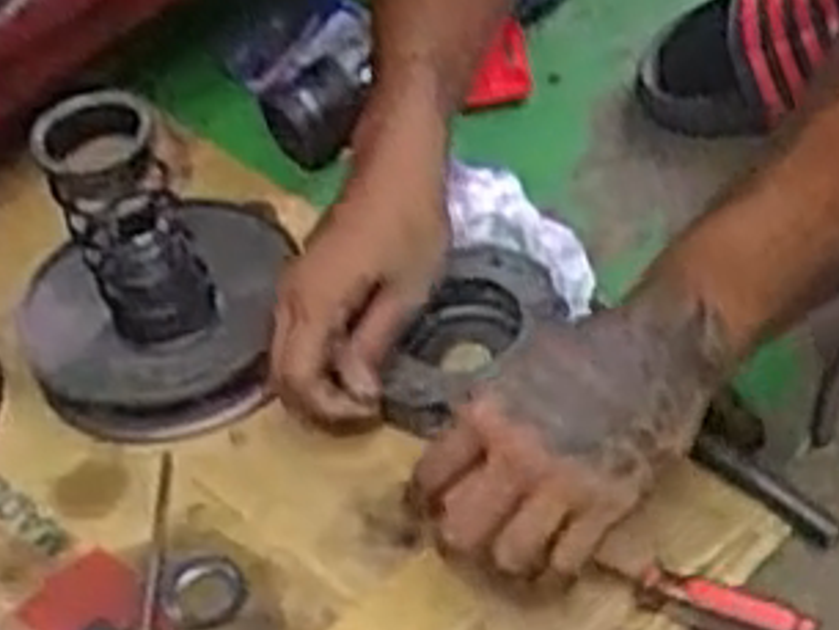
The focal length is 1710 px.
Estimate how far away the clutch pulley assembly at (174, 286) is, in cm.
89.5
